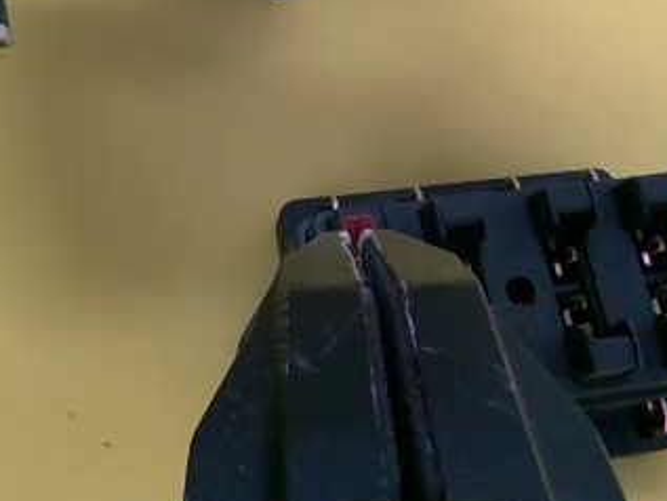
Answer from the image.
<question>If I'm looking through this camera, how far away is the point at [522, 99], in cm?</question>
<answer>Roughly 16 centimeters from the viewpoint.</answer>
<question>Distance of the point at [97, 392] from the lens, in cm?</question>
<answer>That's 14 centimeters.</answer>
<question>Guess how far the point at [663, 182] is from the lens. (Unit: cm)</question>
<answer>About 13 centimeters.</answer>
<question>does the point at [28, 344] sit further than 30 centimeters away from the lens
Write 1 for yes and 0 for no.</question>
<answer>0</answer>
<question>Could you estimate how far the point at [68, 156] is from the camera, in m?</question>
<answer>It's roughly 0.15 meters from the lens.</answer>
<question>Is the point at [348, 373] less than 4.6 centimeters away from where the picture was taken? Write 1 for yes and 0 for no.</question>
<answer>0</answer>
